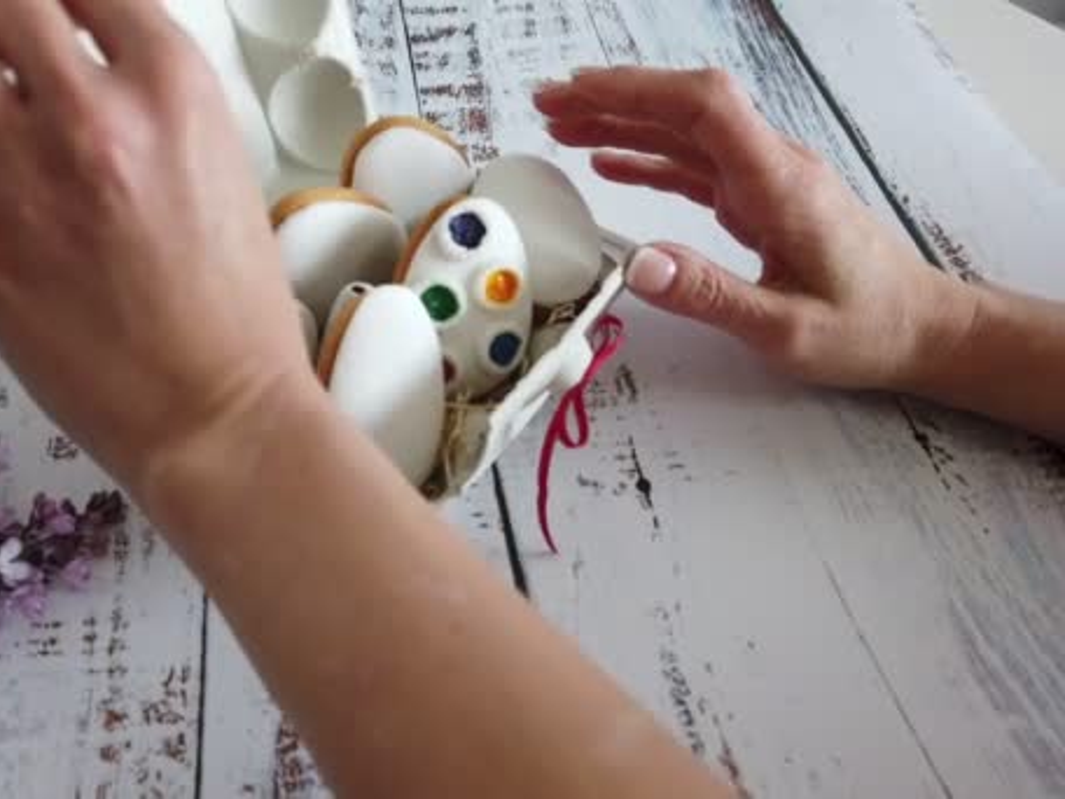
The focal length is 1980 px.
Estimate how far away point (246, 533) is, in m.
0.508
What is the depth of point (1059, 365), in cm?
66.0
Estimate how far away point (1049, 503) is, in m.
0.648
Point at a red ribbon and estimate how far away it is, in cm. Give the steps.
Position in the image: (575, 414)
Edge pixels: (543, 538), (610, 316)
Apparent size = sqrt((610 - 543)^2 + (538 - 316)^2) = 232 px
True size ≈ 7.8 cm
Depth = focal length * true size / apparent size = 1980 * 7.8 / 232 = 66.6 cm
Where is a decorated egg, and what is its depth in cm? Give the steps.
Position in the image: (472, 290)
Edge pixels: (458, 199), (489, 391)
Apparent size = sqrt((489 - 458)^2 + (391 - 199)^2) = 194 px
True size ≈ 6.1 cm
Depth = focal length * true size / apparent size = 1980 * 6.1 / 194 = 62.3 cm
